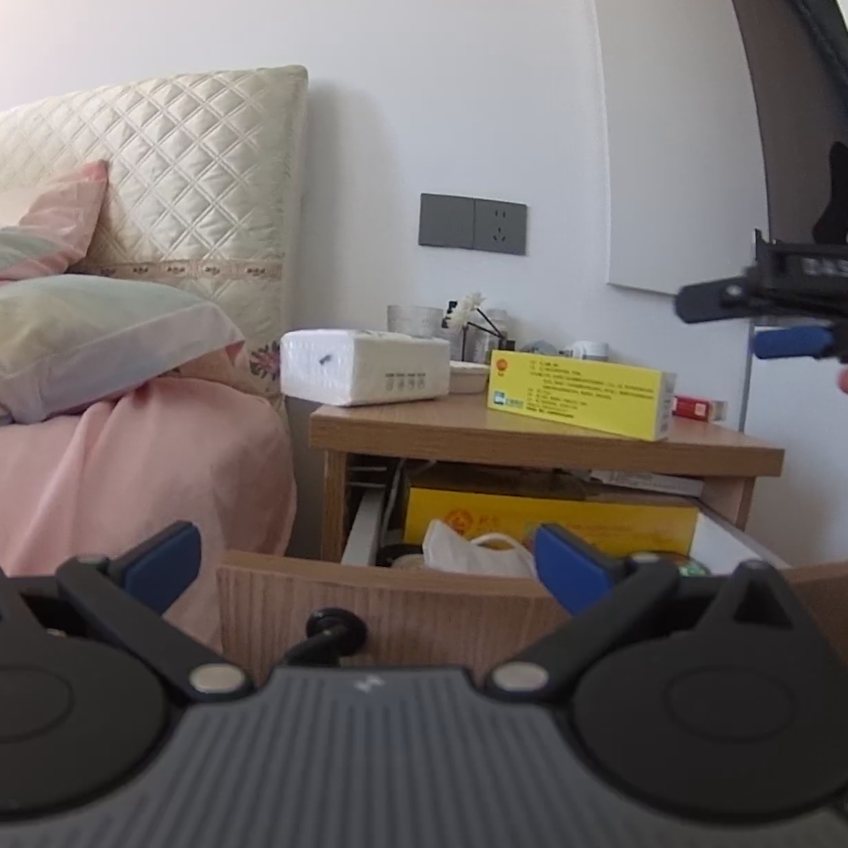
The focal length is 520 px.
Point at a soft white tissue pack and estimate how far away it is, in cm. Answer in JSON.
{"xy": [325, 366], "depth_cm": 40.1}
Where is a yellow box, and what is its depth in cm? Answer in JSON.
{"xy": [626, 400], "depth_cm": 34.3}
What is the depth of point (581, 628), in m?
0.07
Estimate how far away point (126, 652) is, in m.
0.06
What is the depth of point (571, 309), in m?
0.77
